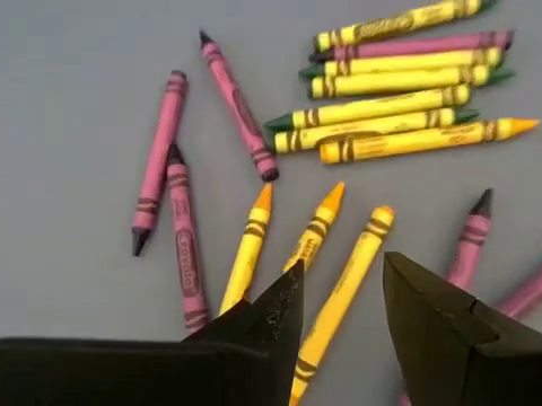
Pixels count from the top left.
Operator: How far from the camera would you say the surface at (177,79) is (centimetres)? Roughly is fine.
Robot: 18 centimetres.
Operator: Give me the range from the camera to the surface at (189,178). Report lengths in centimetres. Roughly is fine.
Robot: 17 centimetres.
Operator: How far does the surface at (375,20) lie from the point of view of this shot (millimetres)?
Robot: 172 millimetres.
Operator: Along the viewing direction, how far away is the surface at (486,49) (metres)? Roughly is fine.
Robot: 0.16 metres.
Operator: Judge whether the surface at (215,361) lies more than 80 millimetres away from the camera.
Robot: Nope.
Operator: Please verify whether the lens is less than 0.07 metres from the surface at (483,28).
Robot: Nope.
